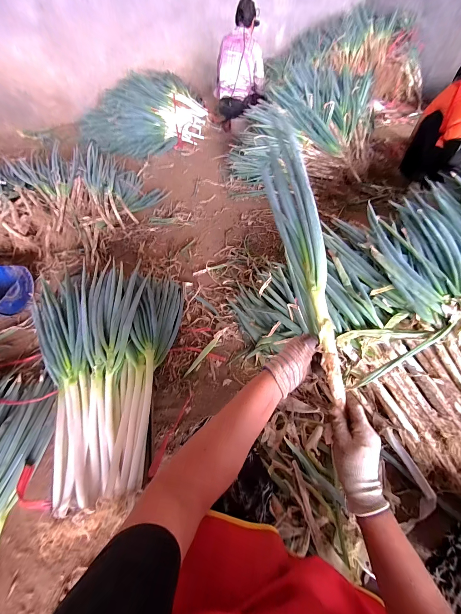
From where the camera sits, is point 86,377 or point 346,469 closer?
point 346,469

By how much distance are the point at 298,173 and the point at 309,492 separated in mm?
843

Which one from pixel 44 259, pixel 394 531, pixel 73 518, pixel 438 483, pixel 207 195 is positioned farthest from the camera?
pixel 207 195

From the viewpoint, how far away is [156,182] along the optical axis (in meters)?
2.003

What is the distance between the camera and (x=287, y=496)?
689 millimetres

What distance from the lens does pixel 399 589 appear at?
0.293 m

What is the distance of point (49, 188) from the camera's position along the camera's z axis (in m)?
1.596

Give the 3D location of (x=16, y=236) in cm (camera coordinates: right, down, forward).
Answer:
(-129.5, -43.1, 143.7)

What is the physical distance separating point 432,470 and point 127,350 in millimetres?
999

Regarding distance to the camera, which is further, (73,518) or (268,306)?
(268,306)

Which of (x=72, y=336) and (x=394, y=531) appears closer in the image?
(x=394, y=531)

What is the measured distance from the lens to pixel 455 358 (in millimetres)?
723

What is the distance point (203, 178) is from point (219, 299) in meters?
1.394

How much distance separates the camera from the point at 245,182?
190.1 cm

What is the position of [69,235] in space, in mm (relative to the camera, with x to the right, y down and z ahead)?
(-994, -444, 1461)

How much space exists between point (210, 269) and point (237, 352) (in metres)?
0.525

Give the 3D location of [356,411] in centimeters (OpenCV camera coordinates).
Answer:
(20.7, 17.1, 38.9)

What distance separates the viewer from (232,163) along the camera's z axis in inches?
80.34

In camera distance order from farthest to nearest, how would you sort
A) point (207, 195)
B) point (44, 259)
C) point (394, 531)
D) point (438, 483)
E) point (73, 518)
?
point (207, 195) → point (44, 259) → point (438, 483) → point (73, 518) → point (394, 531)

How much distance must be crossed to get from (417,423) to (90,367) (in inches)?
41.16

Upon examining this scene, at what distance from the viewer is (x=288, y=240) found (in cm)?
50.0

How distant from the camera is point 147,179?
6.671 ft

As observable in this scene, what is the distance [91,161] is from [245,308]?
1.718 metres
